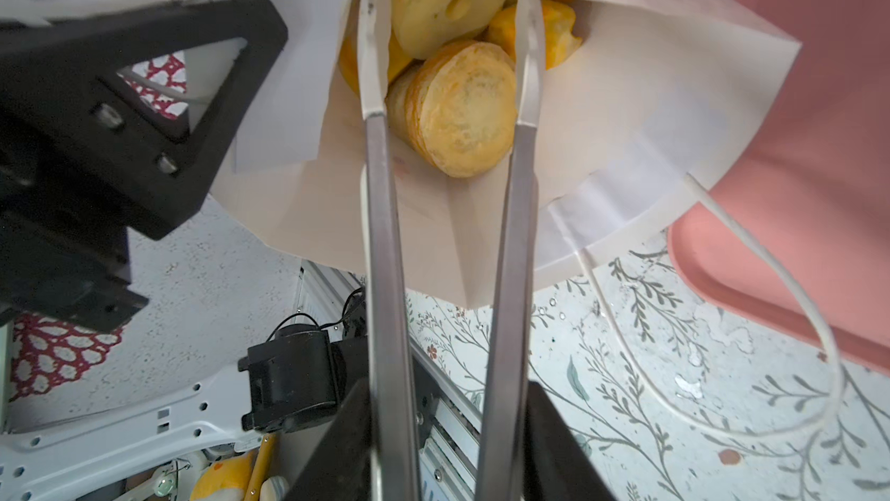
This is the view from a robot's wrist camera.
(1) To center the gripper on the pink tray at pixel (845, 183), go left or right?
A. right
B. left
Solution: A
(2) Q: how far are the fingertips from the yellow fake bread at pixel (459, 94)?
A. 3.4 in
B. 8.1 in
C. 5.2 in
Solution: C
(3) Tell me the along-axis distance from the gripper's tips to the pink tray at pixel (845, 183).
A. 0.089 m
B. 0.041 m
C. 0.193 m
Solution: A
